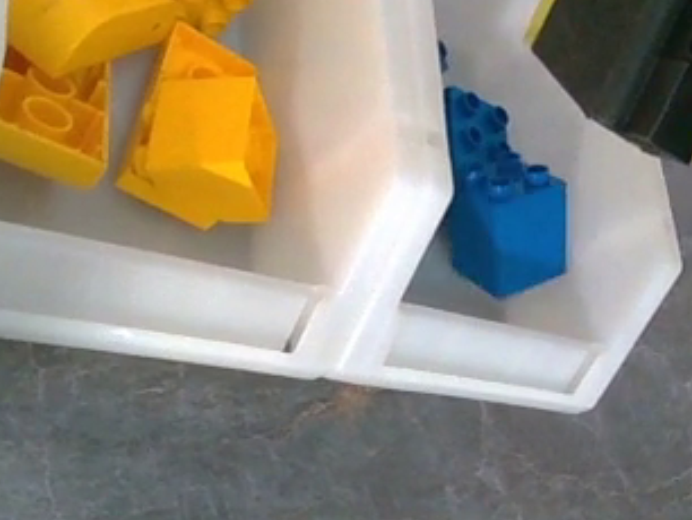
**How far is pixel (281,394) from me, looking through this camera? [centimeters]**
28.8

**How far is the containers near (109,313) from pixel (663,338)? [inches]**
11.7

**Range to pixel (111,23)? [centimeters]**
25.1

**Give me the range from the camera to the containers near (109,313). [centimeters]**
22.3

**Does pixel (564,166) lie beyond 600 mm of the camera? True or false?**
false

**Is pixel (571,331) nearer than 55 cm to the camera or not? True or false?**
true

